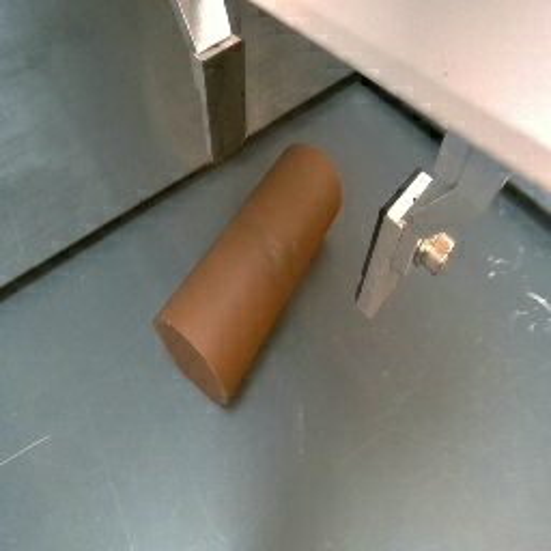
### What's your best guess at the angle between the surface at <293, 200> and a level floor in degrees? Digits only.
16

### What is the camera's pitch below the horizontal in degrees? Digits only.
53

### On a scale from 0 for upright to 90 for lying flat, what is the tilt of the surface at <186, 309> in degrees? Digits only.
82

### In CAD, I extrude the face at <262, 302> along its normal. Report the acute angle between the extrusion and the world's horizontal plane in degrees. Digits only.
34

